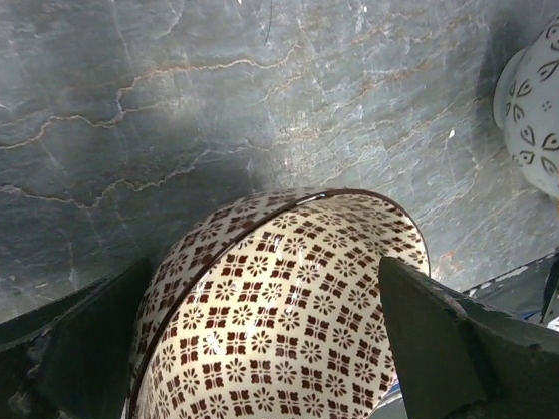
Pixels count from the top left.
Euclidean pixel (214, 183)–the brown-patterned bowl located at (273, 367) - 8 centimetres
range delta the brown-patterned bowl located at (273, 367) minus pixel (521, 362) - 10 centimetres
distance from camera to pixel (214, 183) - 15 centimetres
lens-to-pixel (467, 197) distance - 25 centimetres
